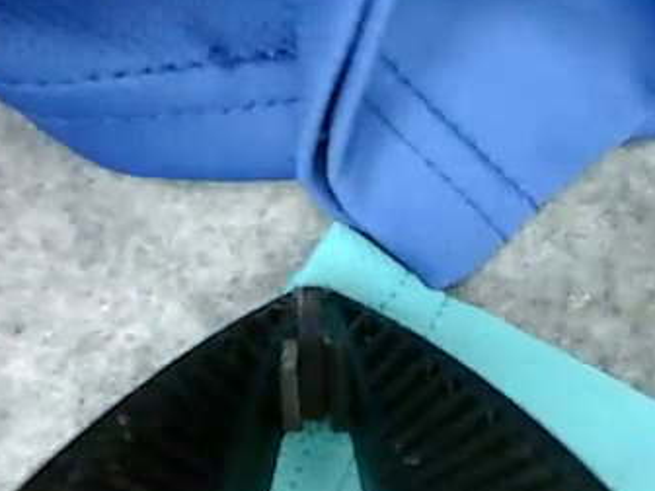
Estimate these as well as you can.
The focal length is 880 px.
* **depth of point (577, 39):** 11.1 cm
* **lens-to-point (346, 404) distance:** 11.5 cm
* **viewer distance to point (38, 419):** 12.0 cm
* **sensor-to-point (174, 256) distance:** 12.0 cm
